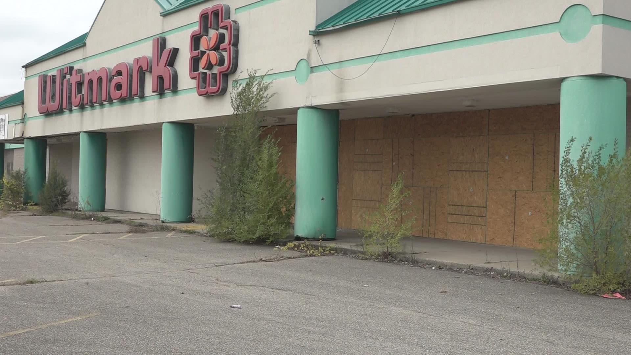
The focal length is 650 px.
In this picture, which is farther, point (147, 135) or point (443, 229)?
point (147, 135)

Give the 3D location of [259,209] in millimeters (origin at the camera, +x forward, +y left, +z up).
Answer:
(16250, 1399, -804)

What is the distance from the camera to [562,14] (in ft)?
36.7

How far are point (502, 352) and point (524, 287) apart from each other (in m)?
4.31

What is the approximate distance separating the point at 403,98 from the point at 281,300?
688 cm

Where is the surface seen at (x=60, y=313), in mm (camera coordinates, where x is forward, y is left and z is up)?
(8062, 3143, -1674)

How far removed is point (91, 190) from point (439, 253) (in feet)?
58.0

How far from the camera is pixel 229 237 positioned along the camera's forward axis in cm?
1694

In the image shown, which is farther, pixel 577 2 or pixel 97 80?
pixel 97 80

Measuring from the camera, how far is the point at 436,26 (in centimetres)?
1327

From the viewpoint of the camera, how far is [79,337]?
22.6 ft

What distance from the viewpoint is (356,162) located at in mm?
20516

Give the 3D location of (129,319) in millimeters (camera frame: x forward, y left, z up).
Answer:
(7773, 2207, -1684)

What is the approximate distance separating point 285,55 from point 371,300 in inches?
365

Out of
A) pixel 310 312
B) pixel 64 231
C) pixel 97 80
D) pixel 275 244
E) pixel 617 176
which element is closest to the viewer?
pixel 310 312

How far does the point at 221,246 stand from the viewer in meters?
16.0

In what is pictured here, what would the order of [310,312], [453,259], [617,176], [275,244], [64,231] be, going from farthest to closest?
[64,231]
[275,244]
[453,259]
[617,176]
[310,312]

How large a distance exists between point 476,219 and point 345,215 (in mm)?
5072

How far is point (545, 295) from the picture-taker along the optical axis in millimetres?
9992

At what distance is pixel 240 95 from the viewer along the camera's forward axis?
1709cm

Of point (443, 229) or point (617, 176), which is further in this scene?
point (443, 229)

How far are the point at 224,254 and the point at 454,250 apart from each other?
5139 mm

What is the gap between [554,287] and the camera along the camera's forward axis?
1071 cm
